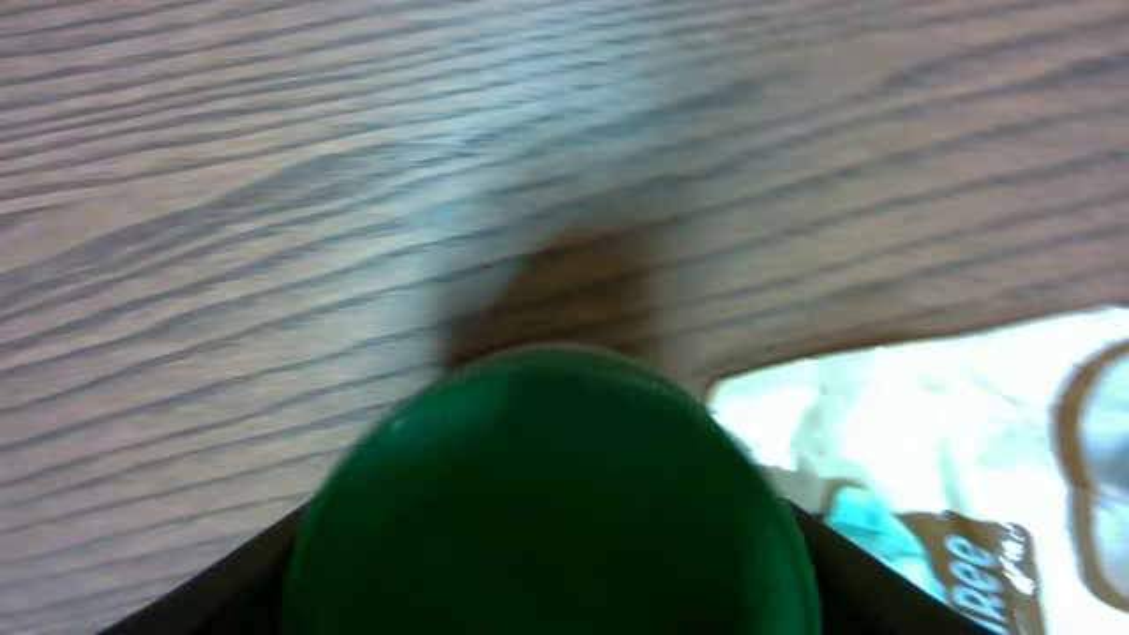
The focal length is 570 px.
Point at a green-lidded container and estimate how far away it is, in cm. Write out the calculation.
Location: (551, 505)
Opposite edges: (321, 491), (771, 491)
Apparent span = 771 - 321 = 450 px
Real span ≈ 5.6 cm
Distance = focal length × real span / apparent span = 570 × 5.6 / 450 = 7.1 cm
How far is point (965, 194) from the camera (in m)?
0.145
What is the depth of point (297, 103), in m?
0.141
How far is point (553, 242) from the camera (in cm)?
14.7
